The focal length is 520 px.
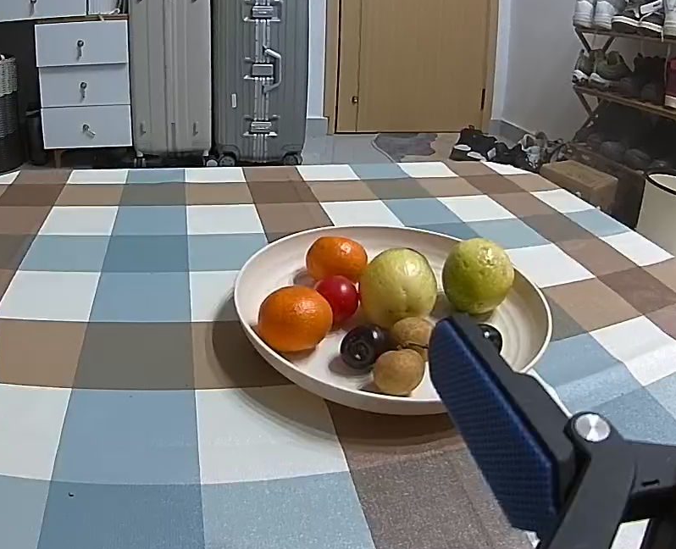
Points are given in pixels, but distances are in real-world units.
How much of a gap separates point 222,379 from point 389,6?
2394 mm

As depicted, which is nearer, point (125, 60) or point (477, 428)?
point (477, 428)

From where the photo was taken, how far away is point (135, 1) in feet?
4.943

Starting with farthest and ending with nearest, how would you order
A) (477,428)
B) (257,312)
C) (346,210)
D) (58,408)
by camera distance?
(346,210), (257,312), (58,408), (477,428)

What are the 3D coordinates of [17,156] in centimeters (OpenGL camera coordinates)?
(-122.7, 42.4, -169.8)

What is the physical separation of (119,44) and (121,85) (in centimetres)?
15.4

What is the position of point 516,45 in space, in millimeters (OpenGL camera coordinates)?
(988, 1115, -2435)

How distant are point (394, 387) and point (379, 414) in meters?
0.017

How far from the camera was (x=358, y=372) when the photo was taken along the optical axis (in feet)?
0.949

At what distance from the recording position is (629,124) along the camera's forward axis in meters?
1.636

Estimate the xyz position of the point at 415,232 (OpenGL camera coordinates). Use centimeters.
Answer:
(6.1, 3.1, -40.4)

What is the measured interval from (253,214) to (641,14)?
60.10 inches

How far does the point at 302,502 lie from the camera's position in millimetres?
211

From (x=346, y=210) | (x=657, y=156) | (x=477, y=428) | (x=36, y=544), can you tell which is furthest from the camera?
(x=657, y=156)

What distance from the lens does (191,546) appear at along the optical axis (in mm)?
182

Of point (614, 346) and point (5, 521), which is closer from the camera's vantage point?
point (5, 521)

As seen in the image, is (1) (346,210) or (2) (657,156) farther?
(2) (657,156)

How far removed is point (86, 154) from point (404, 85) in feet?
5.109

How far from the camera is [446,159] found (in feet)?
7.304

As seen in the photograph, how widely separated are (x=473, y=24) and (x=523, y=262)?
2412 mm

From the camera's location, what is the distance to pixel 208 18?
161.1 cm

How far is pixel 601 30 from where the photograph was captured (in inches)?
58.26

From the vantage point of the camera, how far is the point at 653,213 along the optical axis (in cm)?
121.9
